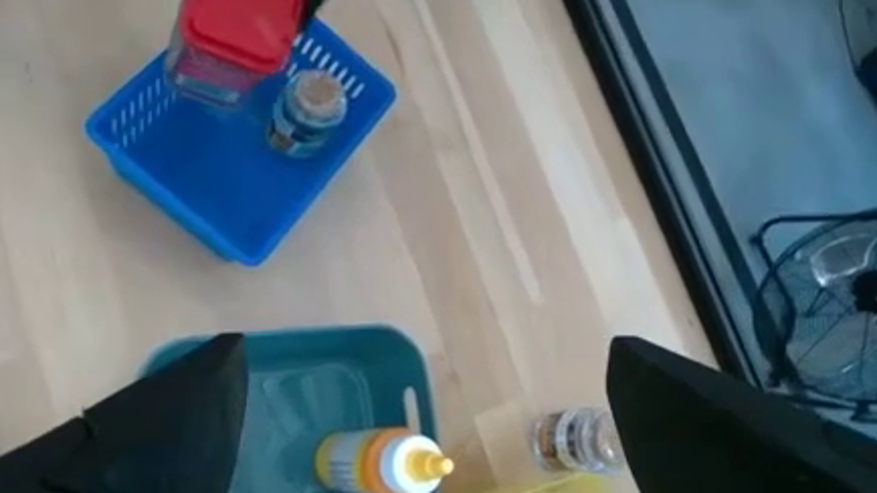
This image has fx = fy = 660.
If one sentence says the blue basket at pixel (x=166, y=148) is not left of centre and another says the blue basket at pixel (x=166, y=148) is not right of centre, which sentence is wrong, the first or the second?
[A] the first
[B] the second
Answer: A
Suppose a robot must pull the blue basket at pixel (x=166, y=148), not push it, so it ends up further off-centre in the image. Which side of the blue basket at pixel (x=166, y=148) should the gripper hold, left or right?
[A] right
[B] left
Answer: B
